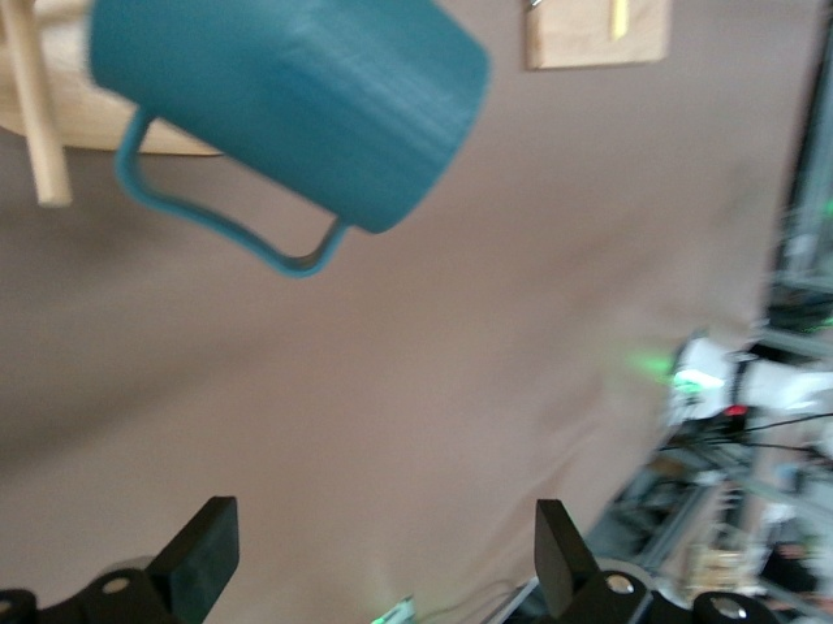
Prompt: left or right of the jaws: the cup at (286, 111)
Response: left

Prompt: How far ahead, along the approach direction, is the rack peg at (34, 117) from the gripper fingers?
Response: approximately 13.0 cm

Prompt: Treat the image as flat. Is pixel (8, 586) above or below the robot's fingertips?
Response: below

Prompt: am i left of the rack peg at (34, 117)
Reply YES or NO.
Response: NO

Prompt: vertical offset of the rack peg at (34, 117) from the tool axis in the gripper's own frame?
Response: up 16.4 cm

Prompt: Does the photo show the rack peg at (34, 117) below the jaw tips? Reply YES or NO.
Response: NO

